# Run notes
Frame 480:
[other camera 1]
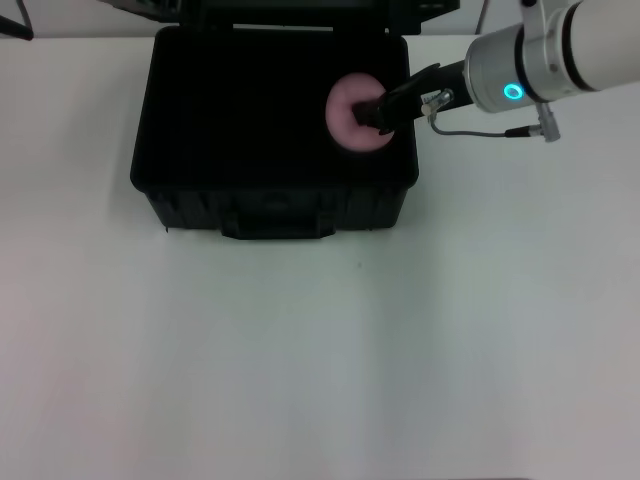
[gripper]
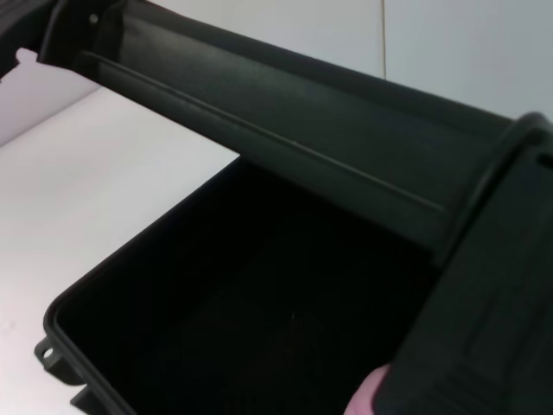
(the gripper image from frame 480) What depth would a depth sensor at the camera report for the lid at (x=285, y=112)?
12.0 cm
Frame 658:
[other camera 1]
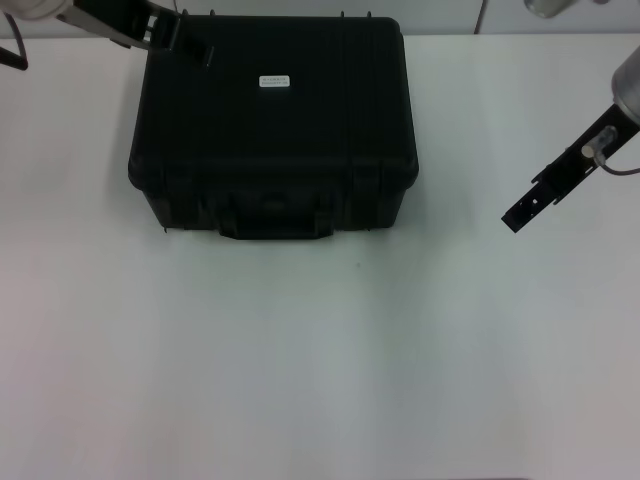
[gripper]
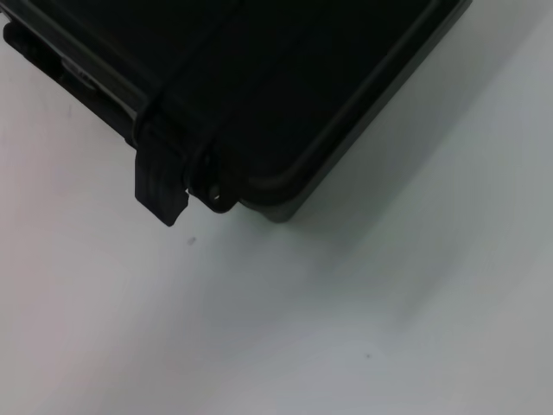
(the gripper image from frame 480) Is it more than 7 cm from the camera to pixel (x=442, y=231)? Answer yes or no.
Yes
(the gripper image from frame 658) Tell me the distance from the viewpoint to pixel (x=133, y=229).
33.2 cm
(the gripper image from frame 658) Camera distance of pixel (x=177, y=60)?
22.0 cm
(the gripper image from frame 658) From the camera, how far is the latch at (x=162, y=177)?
22.4 cm
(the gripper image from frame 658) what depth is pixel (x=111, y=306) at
32.6 cm
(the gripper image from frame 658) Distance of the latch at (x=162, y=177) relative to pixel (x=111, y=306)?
13.4 cm
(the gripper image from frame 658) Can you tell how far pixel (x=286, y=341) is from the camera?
31.5 cm
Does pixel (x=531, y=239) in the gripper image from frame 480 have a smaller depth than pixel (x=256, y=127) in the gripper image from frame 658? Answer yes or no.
Yes
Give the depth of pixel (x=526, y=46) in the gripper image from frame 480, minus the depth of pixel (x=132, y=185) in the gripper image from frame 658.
7.6 cm
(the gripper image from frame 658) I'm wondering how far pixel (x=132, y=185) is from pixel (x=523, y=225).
23.6 cm
